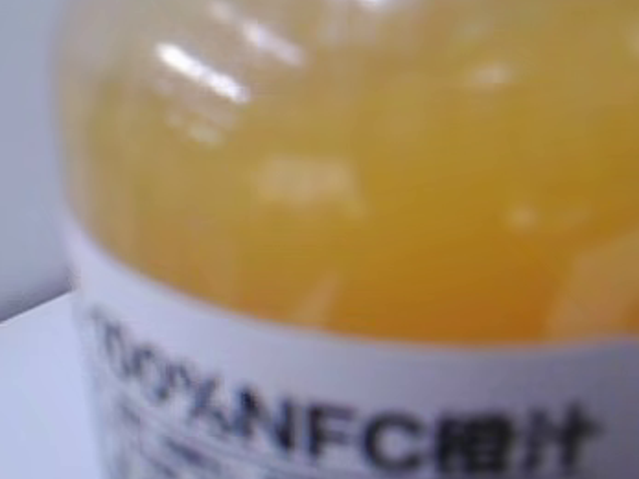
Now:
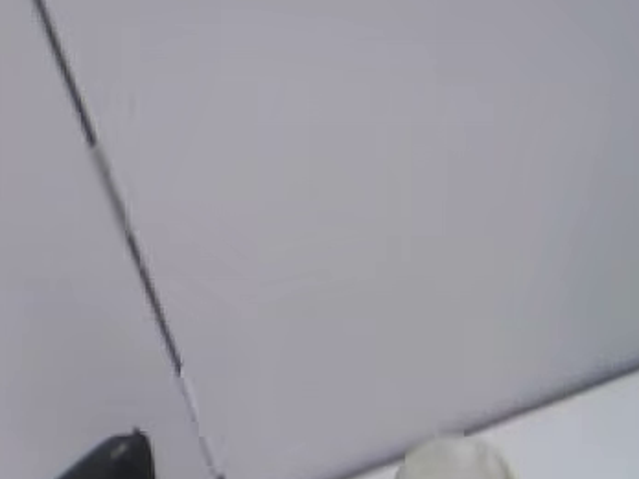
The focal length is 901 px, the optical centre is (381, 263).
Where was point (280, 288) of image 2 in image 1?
out of view
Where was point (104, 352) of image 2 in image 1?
out of view
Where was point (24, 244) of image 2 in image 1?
out of view
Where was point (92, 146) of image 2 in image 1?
out of view
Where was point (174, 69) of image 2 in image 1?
out of view
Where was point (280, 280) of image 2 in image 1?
out of view
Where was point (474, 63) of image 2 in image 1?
out of view
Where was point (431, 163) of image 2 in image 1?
out of view
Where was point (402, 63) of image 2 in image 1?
out of view
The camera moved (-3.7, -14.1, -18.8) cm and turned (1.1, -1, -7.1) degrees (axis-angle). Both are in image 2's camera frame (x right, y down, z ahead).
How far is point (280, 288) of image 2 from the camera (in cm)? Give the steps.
Same point in image 1: out of view, so can't triangulate
Depth by eye ≈ 44.8 cm
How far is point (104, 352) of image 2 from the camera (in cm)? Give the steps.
Same point in image 1: out of view, so can't triangulate
Depth by eye ≈ 43.1 cm
